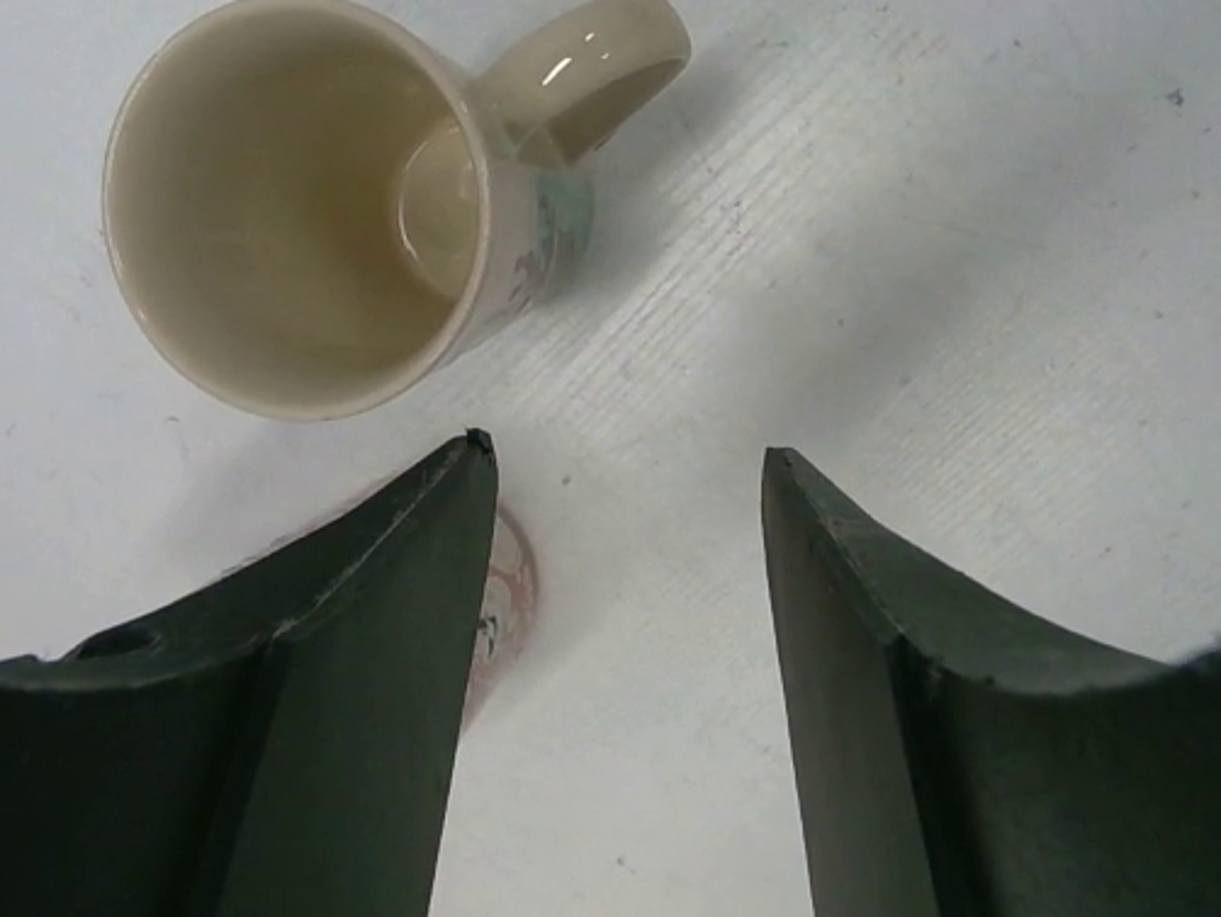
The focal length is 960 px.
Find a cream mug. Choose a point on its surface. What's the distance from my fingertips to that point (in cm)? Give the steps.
Where the fingertips would meet: at (621, 464), depth ≈ 14.9 cm
Cream mug: at (307, 210), depth ≈ 28.0 cm
Forward = object depth - fingertip depth = 28.0 - 14.9 = 13.1 cm
Right of the fingertips ≈ -9.7 cm
Down from the fingertips ≈ -5.9 cm
Straight-line distance = sqrt(forward^2 + right^2 + down^2) = sqrt(13.1^2 + (-9.7)^2 + (-5.9)^2) = 17.3 cm
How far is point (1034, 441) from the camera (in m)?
0.321
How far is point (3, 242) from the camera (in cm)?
37.0
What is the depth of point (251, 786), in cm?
6.5
